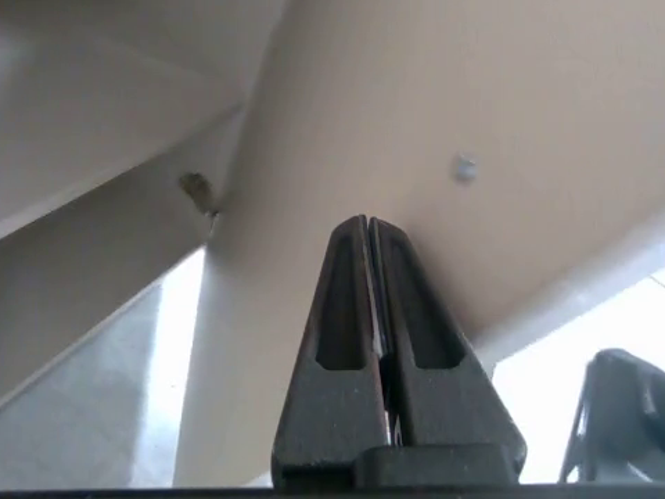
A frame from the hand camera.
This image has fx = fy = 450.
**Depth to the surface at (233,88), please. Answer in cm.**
48.2 cm

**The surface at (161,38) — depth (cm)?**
46.9 cm

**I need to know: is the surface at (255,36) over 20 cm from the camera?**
yes

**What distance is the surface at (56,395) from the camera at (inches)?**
23.7 in

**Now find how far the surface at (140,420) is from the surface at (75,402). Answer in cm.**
8.9 cm

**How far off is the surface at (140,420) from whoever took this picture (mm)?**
633 mm

